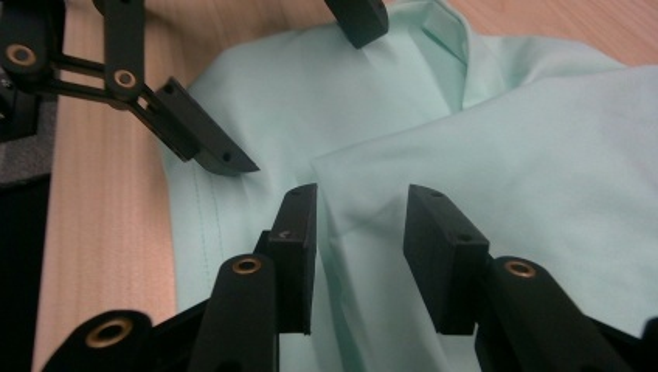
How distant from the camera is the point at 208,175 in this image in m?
0.134

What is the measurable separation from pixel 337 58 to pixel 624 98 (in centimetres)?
11.6

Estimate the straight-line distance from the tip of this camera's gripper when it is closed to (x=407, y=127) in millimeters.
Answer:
53

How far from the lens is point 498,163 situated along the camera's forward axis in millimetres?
93

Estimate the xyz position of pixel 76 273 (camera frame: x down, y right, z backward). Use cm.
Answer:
(3.0, -8.7, -11.6)

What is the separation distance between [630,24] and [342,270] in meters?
0.213

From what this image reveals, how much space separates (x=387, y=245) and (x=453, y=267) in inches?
1.15

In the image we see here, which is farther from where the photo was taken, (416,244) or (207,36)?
(207,36)

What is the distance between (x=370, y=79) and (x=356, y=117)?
2.5 cm

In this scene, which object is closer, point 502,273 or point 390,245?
point 502,273

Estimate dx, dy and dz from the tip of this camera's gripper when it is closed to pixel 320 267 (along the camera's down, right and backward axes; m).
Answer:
(0.018, -0.011, 0.013)

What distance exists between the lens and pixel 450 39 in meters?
0.166

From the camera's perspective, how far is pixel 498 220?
91 millimetres

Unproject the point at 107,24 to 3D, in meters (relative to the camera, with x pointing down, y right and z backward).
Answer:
(-0.045, -0.062, -0.094)

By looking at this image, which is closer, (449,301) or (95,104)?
(449,301)

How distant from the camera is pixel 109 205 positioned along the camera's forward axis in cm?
12.9

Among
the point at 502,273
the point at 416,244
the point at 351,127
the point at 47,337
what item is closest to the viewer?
the point at 502,273

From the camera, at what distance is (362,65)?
16.6cm

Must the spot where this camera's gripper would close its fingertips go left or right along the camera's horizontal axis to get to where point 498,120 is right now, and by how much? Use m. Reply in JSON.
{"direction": "right", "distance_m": 0.041}

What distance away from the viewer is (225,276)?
0.060 m

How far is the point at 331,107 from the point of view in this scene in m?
0.152

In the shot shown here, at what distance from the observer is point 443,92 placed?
0.513ft

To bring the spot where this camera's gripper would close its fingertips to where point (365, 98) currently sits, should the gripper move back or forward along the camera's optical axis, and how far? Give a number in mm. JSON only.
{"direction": "forward", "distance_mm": 43}

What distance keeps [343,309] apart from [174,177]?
0.283 feet

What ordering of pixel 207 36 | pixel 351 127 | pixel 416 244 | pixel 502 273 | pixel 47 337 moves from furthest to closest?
pixel 207 36 > pixel 351 127 > pixel 47 337 > pixel 416 244 > pixel 502 273

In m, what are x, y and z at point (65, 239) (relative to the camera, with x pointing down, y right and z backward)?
(0.020, -0.096, -0.122)

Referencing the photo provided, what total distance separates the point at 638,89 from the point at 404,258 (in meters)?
0.108
